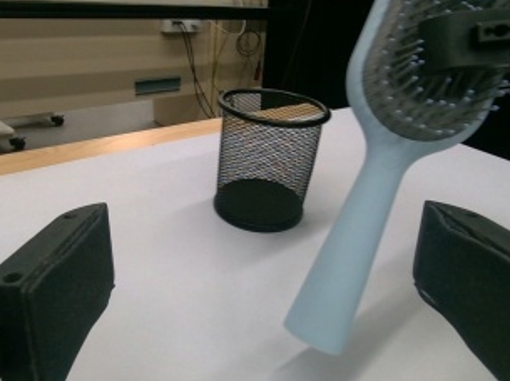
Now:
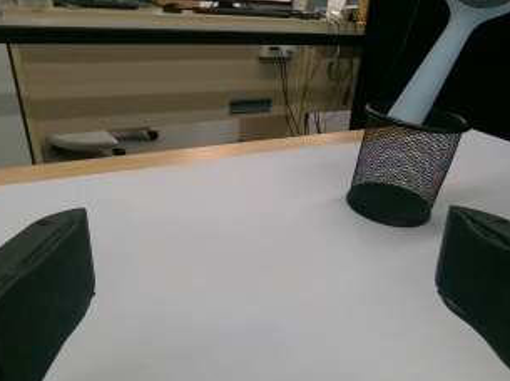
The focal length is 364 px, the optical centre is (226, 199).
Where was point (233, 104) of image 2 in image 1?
[139, 84]
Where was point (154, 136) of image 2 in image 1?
[59, 121]
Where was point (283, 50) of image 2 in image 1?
[187, 25]
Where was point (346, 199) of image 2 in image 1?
[213, 203]
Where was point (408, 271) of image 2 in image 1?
[267, 291]
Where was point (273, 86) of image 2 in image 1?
[180, 63]
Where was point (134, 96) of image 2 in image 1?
[21, 79]
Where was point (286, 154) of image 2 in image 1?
[159, 149]
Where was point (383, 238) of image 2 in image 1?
[247, 248]
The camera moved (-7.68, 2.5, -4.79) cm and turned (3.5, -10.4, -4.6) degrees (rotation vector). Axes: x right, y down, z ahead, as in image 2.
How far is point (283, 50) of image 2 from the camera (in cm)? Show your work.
Same point in image 1: (187, 25)
Lens distortion: small
With the camera's turn undone = (187, 25) rotated by (-3.5, 10.4, 4.6) degrees = (266, 52)
Disparity in x = 266 − 283 = -17 px
Pixels from centre = 266 − 226 = 40 px
Depth = (focal length × move right − pixels from centre × move ahead) ÷ disparity = (364 × (-7.68) − 40 × (-4.79)) ÷ (-17) = (-2795.52 − (-191.6)) ÷ (-17) = -2603.92 ÷ (-17) = 153.2 cm
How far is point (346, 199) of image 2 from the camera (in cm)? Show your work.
Same point in image 1: (213, 203)
Lens distortion: small
With the camera's turn undone = (213, 203) rotated by (-3.5, 10.4, 4.6) degrees = (278, 227)
Disparity in x = 278 − 346 = -68 px
Pixels from centre = 278 − 226 = 52 px
Depth = (focal length × move right − pixels from centre × move ahead) ÷ disparity = (364 × (-7.68) − 52 × (-4.79)) ÷ (-68) = (-2795.52 − (-249.08)) ÷ (-68) = -2546.44 ÷ (-68) = 37.4 cm
